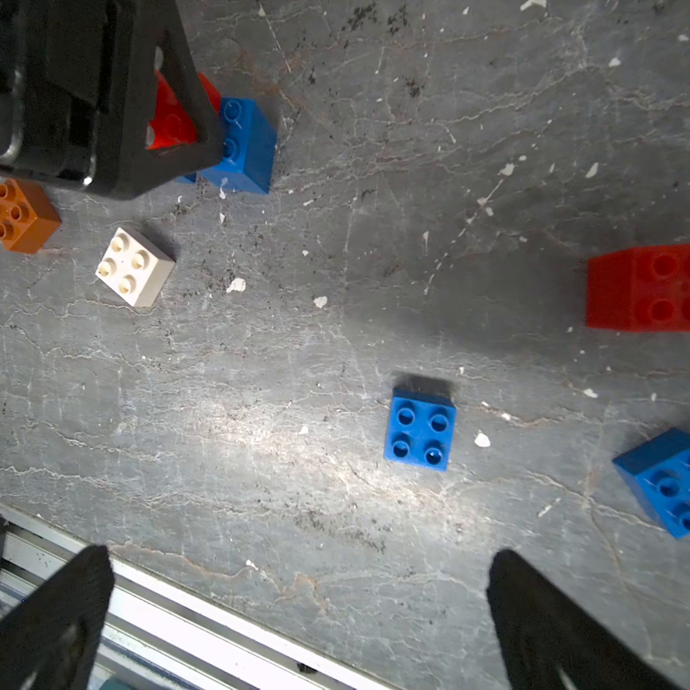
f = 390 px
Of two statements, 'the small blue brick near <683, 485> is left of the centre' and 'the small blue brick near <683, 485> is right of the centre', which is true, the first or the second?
the second
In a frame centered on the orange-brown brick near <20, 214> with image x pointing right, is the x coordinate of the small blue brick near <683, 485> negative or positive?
positive
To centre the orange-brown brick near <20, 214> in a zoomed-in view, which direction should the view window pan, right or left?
left
